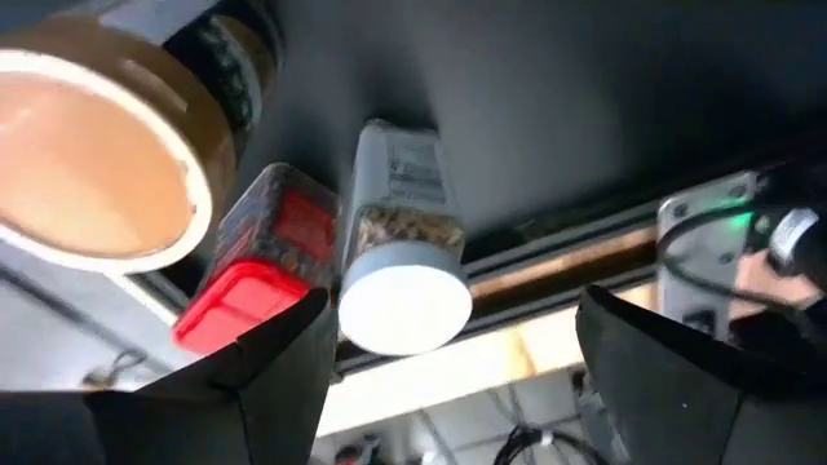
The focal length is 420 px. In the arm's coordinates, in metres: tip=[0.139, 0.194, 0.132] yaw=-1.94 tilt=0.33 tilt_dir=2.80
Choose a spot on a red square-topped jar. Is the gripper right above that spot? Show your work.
Red square-topped jar: pixel (259, 264)
Going straight down, the gripper lands at: (433, 104)
Gap right in the picture ~ -0.076 m
Gap up in the picture ~ -0.036 m
Picture right, in the arm's axes = (cos(yaw), sin(yaw)) = (cos(-1.94), sin(-1.94)) = (-0.361, -0.933)
Picture up, in the arm's axes = (-sin(yaw), cos(yaw)) = (0.933, -0.361)
Move = gap right * picture right + gap up * picture up = -0.076 * (-0.361, -0.933) + (-0.036) * (0.933, -0.361) = (-0.006, 0.084) m
New position = tip + move = (0.139, 0.194) + (-0.006, 0.084) = (0.133, 0.278) m
Length of the move = sqrt((-0.006)**2 + 0.084**2) = 0.084 m
Lined up (within 0.02 m)? 0.084 >= 0.02, so no
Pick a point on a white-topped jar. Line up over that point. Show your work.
White-topped jar: pixel (403, 246)
Going straight down, the gripper lands at: (433, 104)
Gap right in the picture ~ -0.014 m
Gap up in the picture ~ -0.015 m
Picture right, in the arm's axes = (cos(yaw), sin(yaw)) = (cos(-1.94), sin(-1.94)) = (-0.361, -0.933)
Picture up, in the arm's axes = (-sin(yaw), cos(yaw)) = (0.933, -0.361)
Move = gap right * picture right + gap up * picture up = -0.014 * (-0.361, -0.933) + (-0.015) * (0.933, -0.361) = (-0.009, 0.018) m
New position = tip + move = (0.139, 0.194) + (-0.009, 0.018) = (0.130, 0.212) m
Length of the move = sqrt((-0.009)**2 + 0.018**2) = 0.02012 m
Already lined up (within 0.02 m)? 0.02012 >= 0.02, so no
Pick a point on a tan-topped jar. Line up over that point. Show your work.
Tan-topped jar: pixel (96, 163)
Going straight down, the gripper lands at: (433, 104)
Gap right in the picture ~ -0.098 m
Gap up in the picture ~ 0.029 m (measured in the arm's xy plane; from this camera angle, the point appears below the landing spot)
Picture right, in the arm's axes = (cos(yaw), sin(yaw)) = (cos(-1.94), sin(-1.94)) = (-0.361, -0.933)
Picture up, in the arm's axes = (-sin(yaw), cos(yaw)) = (0.933, -0.361)
Move = gap right * picture right + gap up * picture up = -0.098 * (-0.361, -0.933) + 0.029 * (0.933, -0.361) = (0.062, 0.081) m
New position = tip + move = (0.139, 0.194) + (0.062, 0.081) = (0.201, 0.275) m
Length of the move = sqrt(0.062**2 + 0.081**2) = 0.102 m
Already lined up (within 0.02 m)? 0.102 >= 0.02, so no
